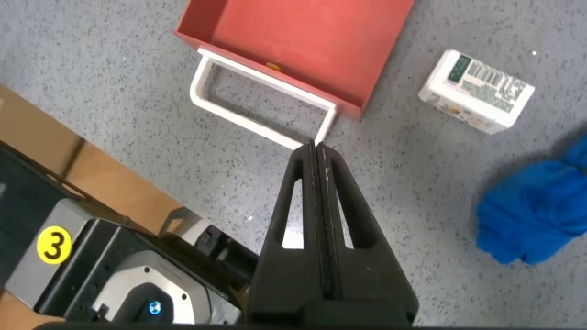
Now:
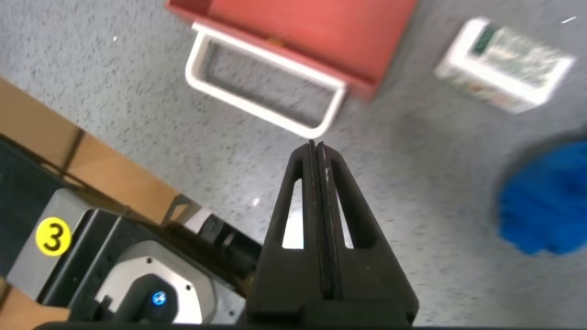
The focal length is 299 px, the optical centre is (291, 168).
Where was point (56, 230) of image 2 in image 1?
[57, 239]
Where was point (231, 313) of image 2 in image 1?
[225, 322]
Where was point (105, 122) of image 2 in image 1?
[111, 136]
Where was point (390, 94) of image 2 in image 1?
[377, 115]
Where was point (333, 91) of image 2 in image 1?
[325, 111]
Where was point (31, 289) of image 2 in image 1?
[29, 297]
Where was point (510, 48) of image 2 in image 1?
[483, 76]
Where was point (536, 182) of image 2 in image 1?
[507, 196]
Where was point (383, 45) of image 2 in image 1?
[371, 70]
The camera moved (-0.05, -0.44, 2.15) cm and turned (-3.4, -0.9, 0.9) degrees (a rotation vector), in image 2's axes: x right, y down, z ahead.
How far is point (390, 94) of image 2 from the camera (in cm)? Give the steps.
In image 1: (377, 115)
Lens distortion: small
Without the rotation = (377, 115) rotated by (3.4, 0.9, -0.9) degrees = (382, 95)
Disparity in x = 382 - 390 = -8 px, too small to triangulate
Depth by eye ≈ 28.7 cm
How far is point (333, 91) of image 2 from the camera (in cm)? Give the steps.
In image 1: (325, 111)
Lens distortion: small
Without the rotation = (325, 111) rotated by (3.4, 0.9, -0.9) degrees = (329, 92)
Disparity in x = 329 - 333 = -4 px, too small to triangulate
Depth by eye ≈ 29.7 cm
